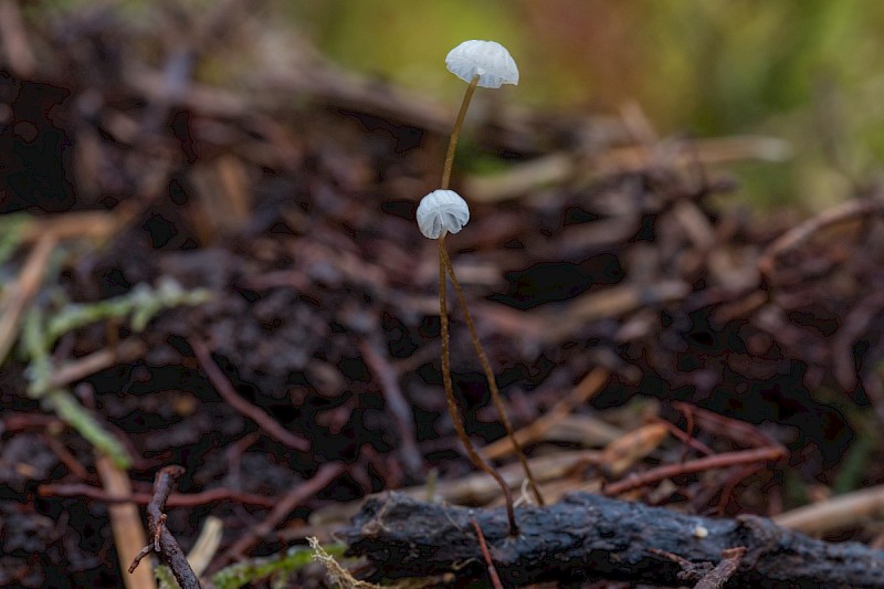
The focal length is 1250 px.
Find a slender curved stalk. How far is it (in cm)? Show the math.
Pixel: (451, 395)
Endpoints: (438, 240), (511, 534)
Apparent span = sqrt((511 - 438)^2 + (534 - 240)^2) = 303 px
Actual span: about 2.9 cm
Distance from the camera = focal length * actual span / apparent span = 1250 * 2.9 / 303 = 12.0 cm
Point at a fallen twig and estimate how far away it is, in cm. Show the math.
Pixel: (243, 402)
Endpoints: (190, 346), (305, 451)
Apparent span = sqrt((305 - 190)^2 + (451 - 346)^2) = 156 px
Actual span: about 1.8 cm
Distance from the camera = focal length * actual span / apparent span = 1250 * 1.8 / 156 = 14.4 cm
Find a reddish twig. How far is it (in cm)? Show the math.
Pixel: (169, 502)
Endpoints: (39, 491), (275, 500)
Apparent span = sqrt((275 - 39)^2 + (500 - 491)^2) = 236 px
Actual span: about 2.5 cm
Distance from the camera = focal length * actual span / apparent span = 1250 * 2.5 / 236 = 13.2 cm
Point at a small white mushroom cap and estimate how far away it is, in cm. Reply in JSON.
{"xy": [483, 63], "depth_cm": 11.0}
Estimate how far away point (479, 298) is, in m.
0.177
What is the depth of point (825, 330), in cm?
16.7
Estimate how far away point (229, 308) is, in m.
0.154
